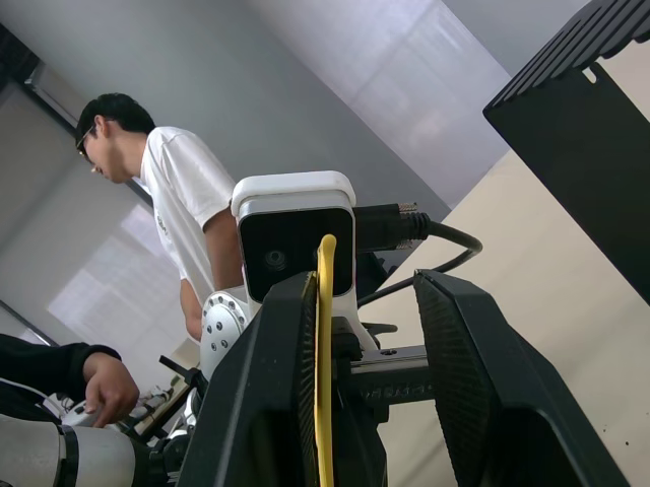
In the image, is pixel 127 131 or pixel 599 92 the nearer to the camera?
pixel 599 92

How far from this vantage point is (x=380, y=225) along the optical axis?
0.170 m

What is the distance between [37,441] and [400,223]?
27.9cm

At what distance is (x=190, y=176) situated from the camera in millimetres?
1071

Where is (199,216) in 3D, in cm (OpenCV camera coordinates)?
(-32.7, -7.6, 105.6)

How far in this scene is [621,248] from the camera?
17.0 cm

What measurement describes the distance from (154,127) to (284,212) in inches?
47.56

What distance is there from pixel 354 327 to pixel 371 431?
4.5 cm

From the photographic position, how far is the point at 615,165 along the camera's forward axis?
0.160m

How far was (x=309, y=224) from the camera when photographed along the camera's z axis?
0.152 metres

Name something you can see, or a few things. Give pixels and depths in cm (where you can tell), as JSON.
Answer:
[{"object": "strap", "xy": [325, 356]}, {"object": "person", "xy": [188, 192], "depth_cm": 106.3}]

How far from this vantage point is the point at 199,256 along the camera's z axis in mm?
1108

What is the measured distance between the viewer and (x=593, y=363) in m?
0.245

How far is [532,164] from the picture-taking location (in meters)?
0.162

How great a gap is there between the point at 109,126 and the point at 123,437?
40.94 inches

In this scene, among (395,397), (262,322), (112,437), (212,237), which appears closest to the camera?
(262,322)

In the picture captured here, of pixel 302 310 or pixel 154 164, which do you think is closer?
pixel 302 310

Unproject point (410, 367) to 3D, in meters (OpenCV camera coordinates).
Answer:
(0.032, 0.044, 0.146)
